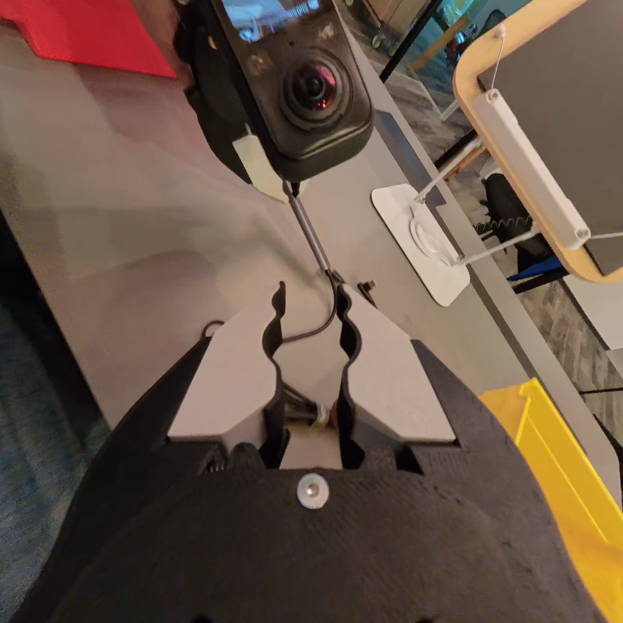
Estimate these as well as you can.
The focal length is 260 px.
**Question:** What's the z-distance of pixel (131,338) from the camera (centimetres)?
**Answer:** Its depth is about 18.4 cm.

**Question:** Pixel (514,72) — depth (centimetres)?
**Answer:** Looks like 31.0 cm.

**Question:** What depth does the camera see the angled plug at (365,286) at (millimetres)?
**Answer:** The camera is 322 mm from the angled plug at (365,286).

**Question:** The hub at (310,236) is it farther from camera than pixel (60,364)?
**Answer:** Yes.

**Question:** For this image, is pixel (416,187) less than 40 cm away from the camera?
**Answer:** No.

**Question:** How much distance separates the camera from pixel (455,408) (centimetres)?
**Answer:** Roughly 7.0 cm from the viewpoint.

